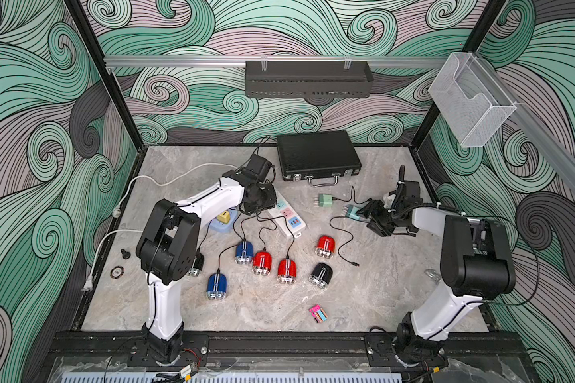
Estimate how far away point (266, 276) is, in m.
0.87
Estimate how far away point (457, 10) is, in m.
0.86
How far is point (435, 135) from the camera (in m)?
1.14
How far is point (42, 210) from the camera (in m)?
0.74
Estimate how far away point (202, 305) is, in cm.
82.8
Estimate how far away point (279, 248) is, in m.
0.94
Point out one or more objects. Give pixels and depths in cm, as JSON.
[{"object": "black shaver", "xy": [322, 274], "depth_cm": 85.2}, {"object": "green charger adapter", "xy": [323, 200], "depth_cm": 103.3}, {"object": "blue shaver front", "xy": [216, 284], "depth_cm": 83.4}, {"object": "black briefcase", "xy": [334, 151], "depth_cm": 116.1}, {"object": "white power cord", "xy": [115, 212], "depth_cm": 105.4}, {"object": "black base rail", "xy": [304, 350], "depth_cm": 76.3}]
